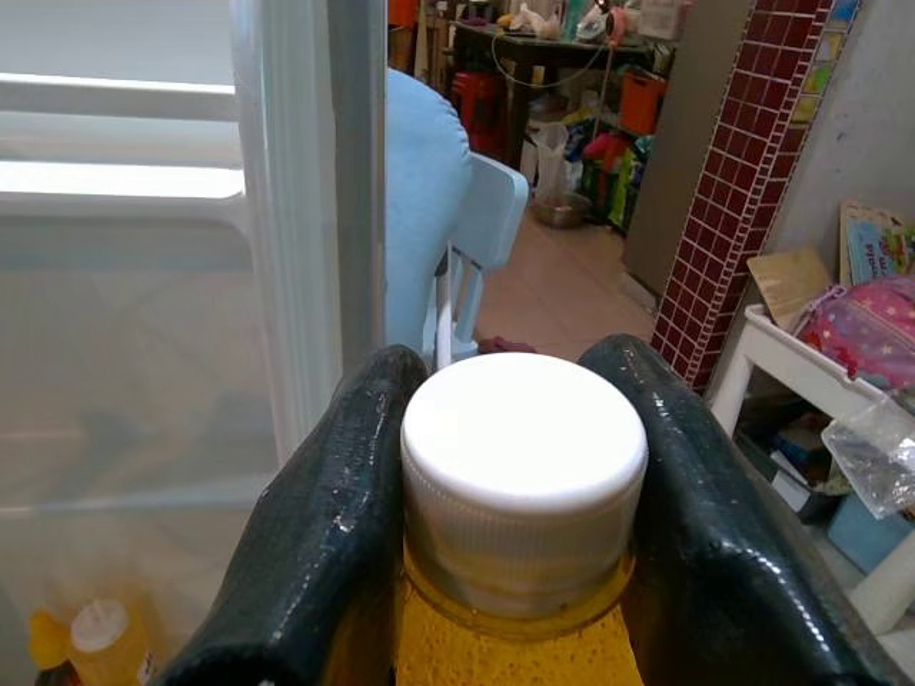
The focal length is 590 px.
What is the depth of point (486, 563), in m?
0.063
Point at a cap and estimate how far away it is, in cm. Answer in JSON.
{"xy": [525, 453], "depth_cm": 6.3}
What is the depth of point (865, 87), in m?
1.037
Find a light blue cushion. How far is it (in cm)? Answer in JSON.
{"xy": [426, 136], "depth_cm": 73.4}
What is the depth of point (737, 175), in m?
1.119
